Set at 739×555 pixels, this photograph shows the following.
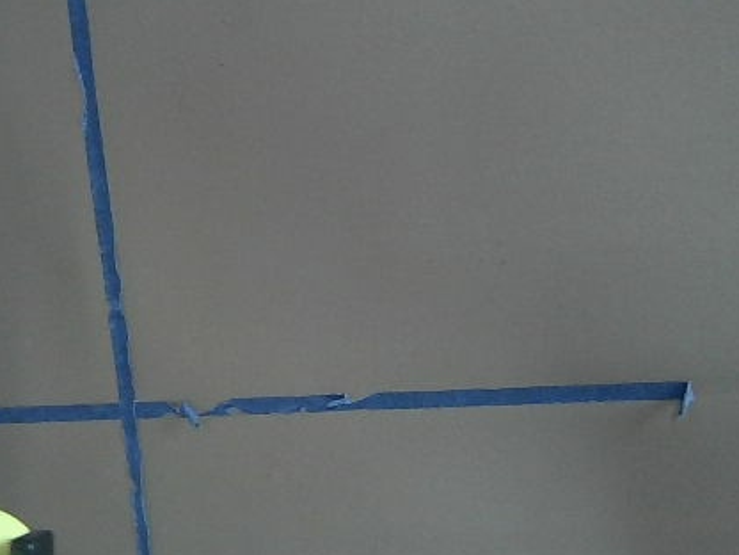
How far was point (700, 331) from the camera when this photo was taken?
44.5cm

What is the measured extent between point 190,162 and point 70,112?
0.071m

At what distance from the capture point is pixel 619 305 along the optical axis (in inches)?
17.46

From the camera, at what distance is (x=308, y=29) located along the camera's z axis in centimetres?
42.2

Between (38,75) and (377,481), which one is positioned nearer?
(38,75)

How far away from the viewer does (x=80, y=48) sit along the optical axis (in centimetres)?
42.5

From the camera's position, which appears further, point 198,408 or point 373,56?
point 198,408

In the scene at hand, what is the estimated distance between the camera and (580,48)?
0.422 meters

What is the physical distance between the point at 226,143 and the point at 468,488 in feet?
0.758

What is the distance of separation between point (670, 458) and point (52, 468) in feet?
1.136

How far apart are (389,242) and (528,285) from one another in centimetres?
7.6

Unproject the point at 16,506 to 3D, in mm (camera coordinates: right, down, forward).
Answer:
(-208, 135, 470)

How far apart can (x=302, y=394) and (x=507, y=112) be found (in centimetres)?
18.5

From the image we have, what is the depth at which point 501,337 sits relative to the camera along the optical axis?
17.62 inches

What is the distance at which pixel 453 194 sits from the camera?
435 millimetres

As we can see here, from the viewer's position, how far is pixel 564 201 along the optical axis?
0.435 m

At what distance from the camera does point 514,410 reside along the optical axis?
0.454 m

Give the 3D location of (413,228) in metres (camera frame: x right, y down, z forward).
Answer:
(0.023, -0.026, 0.439)

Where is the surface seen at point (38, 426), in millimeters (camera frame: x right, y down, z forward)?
(-192, 86, 461)

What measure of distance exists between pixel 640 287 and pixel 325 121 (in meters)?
0.185

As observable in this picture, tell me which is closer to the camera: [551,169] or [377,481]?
[551,169]
